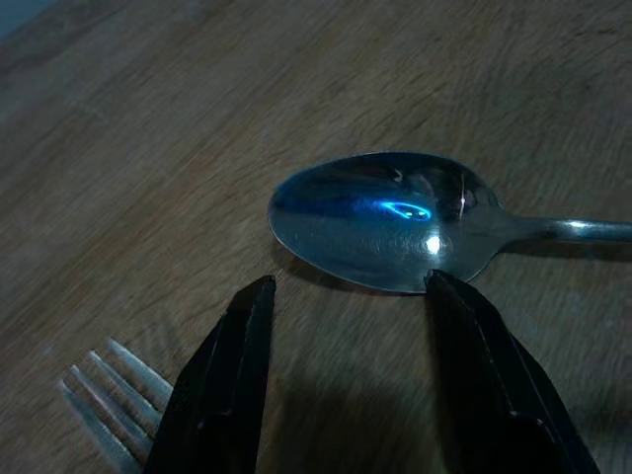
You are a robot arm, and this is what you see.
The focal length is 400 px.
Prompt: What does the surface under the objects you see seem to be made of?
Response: Wood or wood-look material

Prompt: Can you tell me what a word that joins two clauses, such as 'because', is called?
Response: It is called a conjunction.

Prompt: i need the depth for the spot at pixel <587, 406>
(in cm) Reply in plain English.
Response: 9.2 centimetres, roughly.

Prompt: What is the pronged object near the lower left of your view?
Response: Fork

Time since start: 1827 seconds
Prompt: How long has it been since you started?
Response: It has been 1827 seconds since I started.

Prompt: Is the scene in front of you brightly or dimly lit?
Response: The scene is dimly lit.

